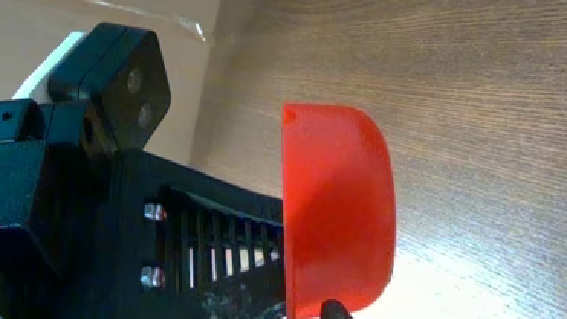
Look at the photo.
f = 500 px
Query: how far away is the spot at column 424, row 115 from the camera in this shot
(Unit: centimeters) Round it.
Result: roughly 32 cm
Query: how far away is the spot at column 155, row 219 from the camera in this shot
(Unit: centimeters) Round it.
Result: roughly 14 cm
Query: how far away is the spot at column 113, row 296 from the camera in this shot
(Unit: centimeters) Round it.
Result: roughly 13 cm
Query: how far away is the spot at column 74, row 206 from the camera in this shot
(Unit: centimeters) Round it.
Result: roughly 14 cm
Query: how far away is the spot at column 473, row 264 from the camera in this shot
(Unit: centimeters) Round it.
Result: roughly 27 cm
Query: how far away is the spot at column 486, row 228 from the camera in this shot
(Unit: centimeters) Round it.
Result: roughly 27 cm
